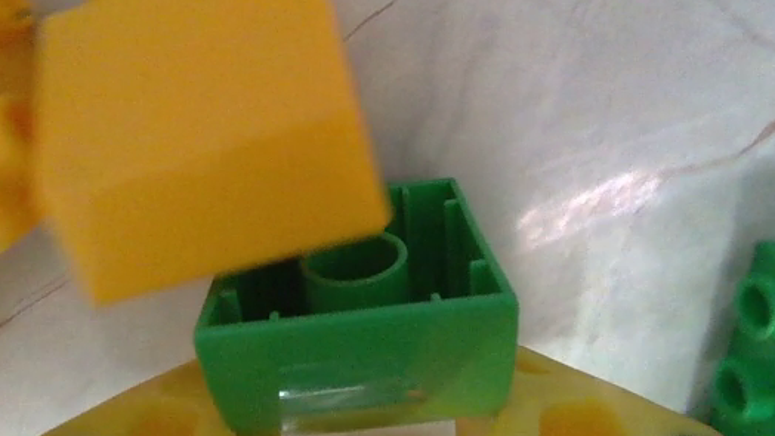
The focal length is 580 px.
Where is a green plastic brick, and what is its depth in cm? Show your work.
Pixel: (383, 330)
Endpoints: (196, 328), (510, 291)
Apparent size = sqrt((510 - 196)**2 + (328 - 291)**2) = 316 px
Actual size ~ 3.1 cm
Depth = focal length * actual size / apparent size = 580 * 3.1 / 316 = 5.7 cm
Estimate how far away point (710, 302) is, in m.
0.099
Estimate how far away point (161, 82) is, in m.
0.058
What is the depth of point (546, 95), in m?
0.086
